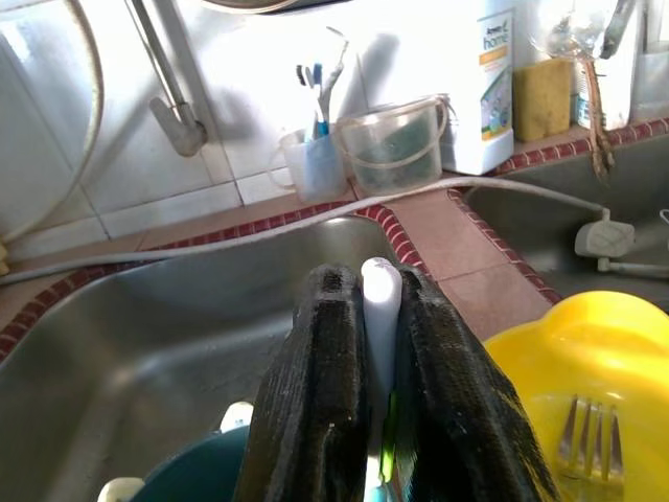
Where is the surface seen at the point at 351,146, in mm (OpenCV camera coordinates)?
(13, -108, 452)

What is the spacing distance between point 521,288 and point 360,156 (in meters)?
0.22

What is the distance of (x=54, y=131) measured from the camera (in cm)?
49.5

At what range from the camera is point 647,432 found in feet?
0.56

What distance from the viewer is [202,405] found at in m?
0.48

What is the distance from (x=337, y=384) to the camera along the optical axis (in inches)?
2.40

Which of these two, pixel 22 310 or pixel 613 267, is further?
pixel 613 267

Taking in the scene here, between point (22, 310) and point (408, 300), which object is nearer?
point (408, 300)

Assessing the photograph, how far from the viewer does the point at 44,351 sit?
43.9 centimetres

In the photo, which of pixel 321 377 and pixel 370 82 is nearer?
pixel 321 377

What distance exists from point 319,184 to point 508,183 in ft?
0.72

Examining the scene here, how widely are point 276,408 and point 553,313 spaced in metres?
0.17

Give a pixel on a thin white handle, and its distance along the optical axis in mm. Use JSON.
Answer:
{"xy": [381, 315], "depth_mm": 78}

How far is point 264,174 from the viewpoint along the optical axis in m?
0.56

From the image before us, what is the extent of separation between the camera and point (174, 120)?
0.45 m

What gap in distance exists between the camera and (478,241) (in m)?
0.37

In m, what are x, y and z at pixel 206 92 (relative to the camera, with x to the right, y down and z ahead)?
(-0.158, -0.185, 0.500)

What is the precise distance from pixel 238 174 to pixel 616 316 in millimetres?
463
